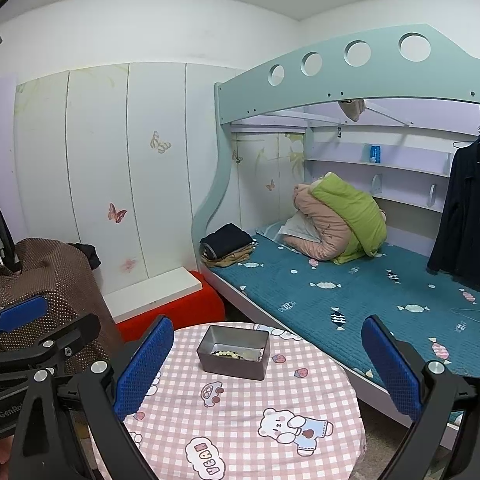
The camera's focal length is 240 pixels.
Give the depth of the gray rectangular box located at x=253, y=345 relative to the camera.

approximately 54 centimeters

